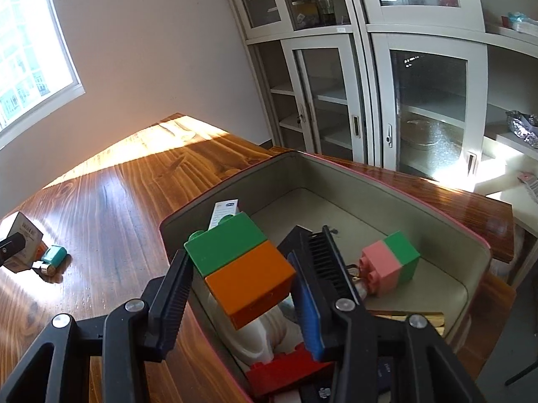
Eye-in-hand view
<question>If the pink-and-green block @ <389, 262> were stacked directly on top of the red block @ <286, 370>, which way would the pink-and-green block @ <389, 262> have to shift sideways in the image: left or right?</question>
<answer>Left.</answer>
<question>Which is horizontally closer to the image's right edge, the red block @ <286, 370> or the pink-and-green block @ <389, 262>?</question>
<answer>The pink-and-green block.</answer>
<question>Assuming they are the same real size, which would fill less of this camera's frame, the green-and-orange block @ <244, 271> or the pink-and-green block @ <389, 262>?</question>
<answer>The pink-and-green block.</answer>
